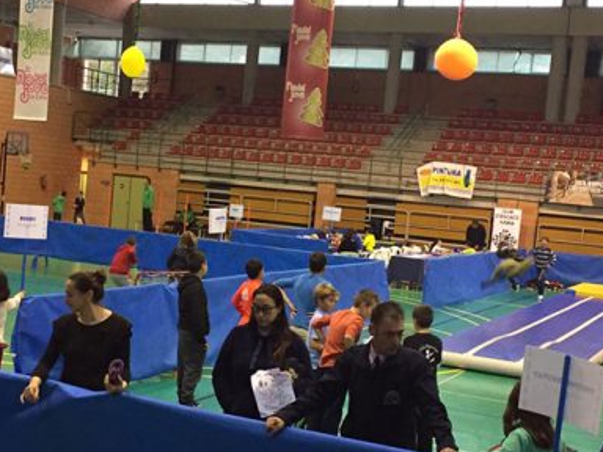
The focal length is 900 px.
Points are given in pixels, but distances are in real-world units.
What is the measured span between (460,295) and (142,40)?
911 inches

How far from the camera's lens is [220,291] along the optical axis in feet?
37.5

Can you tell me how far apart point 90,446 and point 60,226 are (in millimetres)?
15712

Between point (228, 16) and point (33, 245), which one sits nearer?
point (33, 245)

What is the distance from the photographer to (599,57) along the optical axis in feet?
109

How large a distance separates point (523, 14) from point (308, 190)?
9.12 m

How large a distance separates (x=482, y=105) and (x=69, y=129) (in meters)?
15.4

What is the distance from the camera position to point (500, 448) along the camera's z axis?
410cm

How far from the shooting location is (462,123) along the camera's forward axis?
109 ft

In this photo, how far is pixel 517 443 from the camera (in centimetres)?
410

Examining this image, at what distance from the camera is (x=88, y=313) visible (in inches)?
209

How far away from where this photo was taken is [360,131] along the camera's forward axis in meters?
33.6

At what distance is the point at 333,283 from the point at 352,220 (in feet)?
54.8

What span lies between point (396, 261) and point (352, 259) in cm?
373

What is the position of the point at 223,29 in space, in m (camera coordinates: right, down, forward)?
(-2.94, -7.41, 34.13)

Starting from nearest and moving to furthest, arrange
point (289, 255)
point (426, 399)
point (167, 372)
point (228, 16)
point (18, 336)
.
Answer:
1. point (426, 399)
2. point (18, 336)
3. point (167, 372)
4. point (289, 255)
5. point (228, 16)

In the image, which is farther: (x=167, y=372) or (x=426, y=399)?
(x=167, y=372)

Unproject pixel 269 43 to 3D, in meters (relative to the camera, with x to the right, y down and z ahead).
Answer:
(-1.32, -7.44, 37.00)

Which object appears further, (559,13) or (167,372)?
(559,13)

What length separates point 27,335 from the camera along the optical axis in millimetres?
8384

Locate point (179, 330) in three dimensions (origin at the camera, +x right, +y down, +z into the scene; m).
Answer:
(-1.09, 0.93, 7.99)

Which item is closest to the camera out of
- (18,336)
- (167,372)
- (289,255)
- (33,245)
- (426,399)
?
(426,399)

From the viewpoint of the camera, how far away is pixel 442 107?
35.0 m
